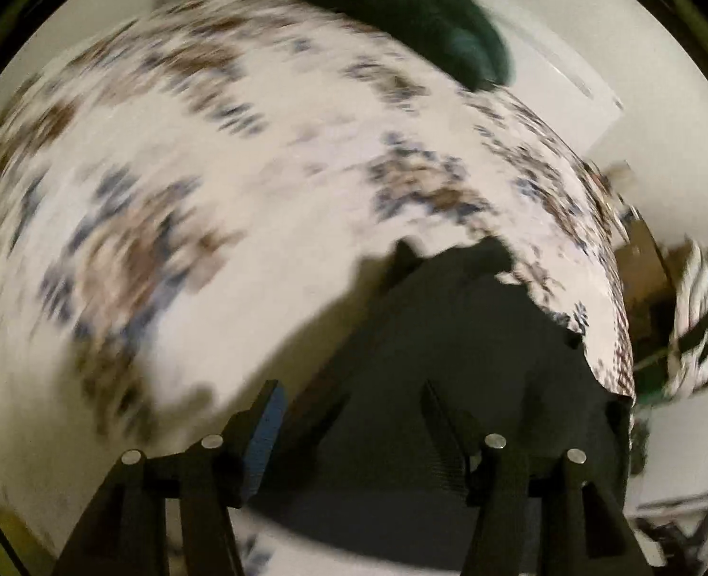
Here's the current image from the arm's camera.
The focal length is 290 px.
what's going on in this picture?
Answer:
a two-armed gripper is over a piece of black clothing lying on a pale, flower-patterned bed cover, with something dark green at the top and some clutter off to the right.
Estimate the camera's range to the small black garment at 449,365. In inches, please.
Answer:
9.0 in
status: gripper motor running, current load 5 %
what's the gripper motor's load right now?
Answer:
the gripper motor's load is 5 %.
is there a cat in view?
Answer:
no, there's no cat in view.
